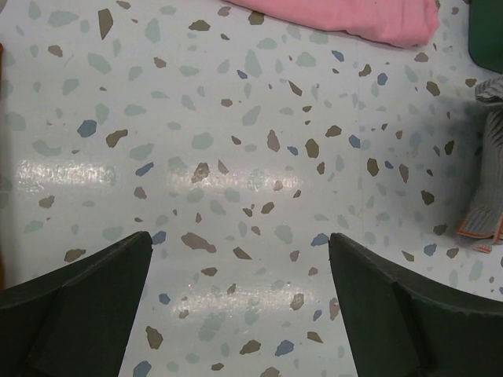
Is the fabric at pixel <397, 23> over to the right of my hand? Write 1 for yes and 0 for no.
1
gripper close to the striped cloth at pixel <481, 228>: should it move right or left to line up?
right
If the fabric at pixel <397, 23> were slid to the striped cloth at pixel <481, 228>, which way would it move in the image, down or up?
down
